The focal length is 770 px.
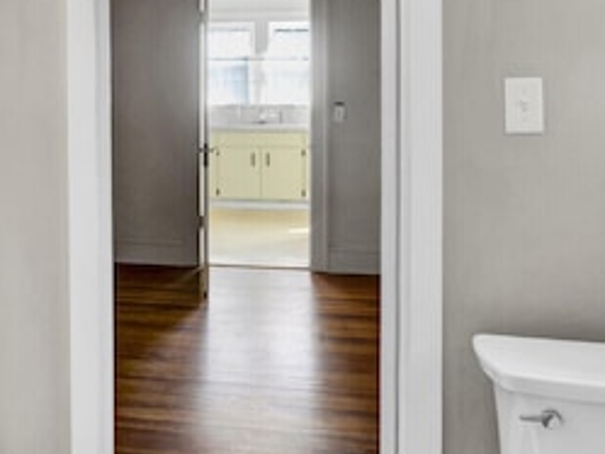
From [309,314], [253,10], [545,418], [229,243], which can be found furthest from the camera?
[253,10]

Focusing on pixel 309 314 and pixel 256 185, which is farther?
pixel 256 185

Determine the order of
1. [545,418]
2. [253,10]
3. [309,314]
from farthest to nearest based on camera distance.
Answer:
1. [253,10]
2. [309,314]
3. [545,418]

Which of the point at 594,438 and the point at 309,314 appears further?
the point at 309,314

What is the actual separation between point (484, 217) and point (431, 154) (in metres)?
0.19

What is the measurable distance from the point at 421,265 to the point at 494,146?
0.32 meters

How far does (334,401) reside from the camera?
11.4ft

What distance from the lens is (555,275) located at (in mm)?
1928

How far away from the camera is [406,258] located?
6.39ft

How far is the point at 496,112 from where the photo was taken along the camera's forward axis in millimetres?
1866

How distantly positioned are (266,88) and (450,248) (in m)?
6.78

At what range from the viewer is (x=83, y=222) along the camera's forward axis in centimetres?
190

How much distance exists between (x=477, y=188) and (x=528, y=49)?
330 millimetres

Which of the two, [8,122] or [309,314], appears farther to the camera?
[309,314]

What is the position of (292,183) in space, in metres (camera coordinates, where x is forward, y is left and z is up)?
(8.53, 0.14, 0.49)

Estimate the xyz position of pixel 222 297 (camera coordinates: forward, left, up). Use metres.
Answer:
(5.08, 0.53, -0.44)

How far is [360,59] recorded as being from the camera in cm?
556

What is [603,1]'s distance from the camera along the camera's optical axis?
6.00 ft

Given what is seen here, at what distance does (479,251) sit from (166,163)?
4.00 metres

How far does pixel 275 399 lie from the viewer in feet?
11.4

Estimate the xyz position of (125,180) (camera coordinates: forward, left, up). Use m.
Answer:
(5.70, 1.33, 0.34)

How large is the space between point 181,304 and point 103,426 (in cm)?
282

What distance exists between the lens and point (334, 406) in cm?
343
